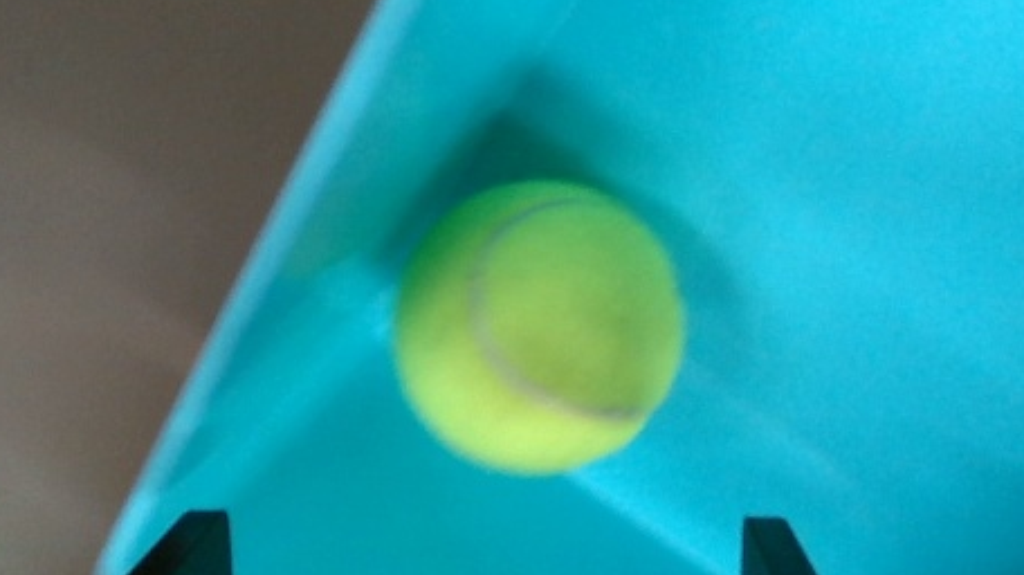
Before the grasp: does the ball near (537, 331) fit within a 14 centimetres grip aperture?
1) No 2) Yes
Answer: 2) Yes
distance camera the ball near (537, 331)
1) 18.3 centimetres 2) 30.3 centimetres
Answer: 1) 18.3 centimetres
